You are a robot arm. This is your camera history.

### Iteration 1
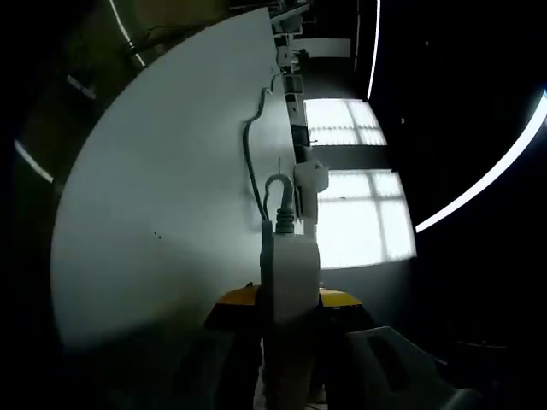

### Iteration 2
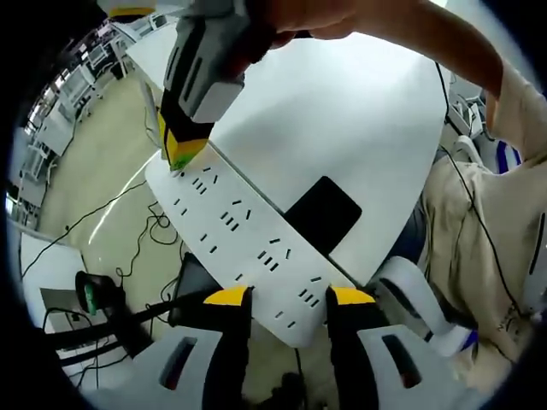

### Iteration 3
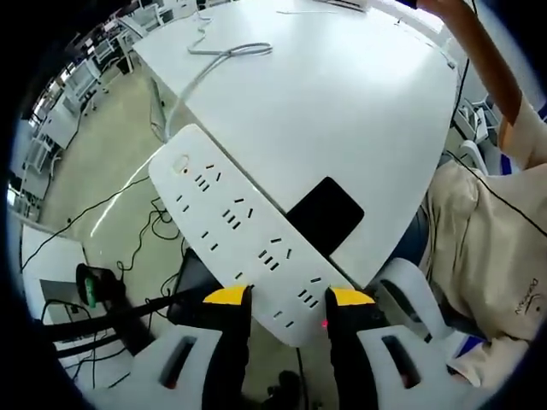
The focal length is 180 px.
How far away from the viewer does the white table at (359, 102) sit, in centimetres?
Approximately 19 centimetres
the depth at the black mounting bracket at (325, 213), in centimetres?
Approximately 15 centimetres
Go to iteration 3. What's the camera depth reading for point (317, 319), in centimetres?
Approximately 12 centimetres
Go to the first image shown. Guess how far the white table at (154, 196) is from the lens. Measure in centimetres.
Approximately 9 centimetres
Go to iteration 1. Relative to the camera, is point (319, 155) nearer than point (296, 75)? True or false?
False
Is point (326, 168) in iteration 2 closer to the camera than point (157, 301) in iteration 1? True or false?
False
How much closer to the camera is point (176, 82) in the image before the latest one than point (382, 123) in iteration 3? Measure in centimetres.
11 centimetres
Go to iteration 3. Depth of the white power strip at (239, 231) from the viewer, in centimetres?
Approximately 13 centimetres
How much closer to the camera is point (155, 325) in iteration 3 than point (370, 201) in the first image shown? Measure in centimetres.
233 centimetres
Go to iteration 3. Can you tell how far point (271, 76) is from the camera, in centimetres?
Approximately 20 centimetres
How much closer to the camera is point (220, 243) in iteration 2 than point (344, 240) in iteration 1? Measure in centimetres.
273 centimetres
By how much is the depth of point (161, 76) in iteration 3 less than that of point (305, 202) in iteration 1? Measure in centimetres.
111 centimetres
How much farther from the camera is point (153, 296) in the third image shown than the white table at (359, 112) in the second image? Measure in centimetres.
56 centimetres
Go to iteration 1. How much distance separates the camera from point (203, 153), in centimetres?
Approximately 15 centimetres
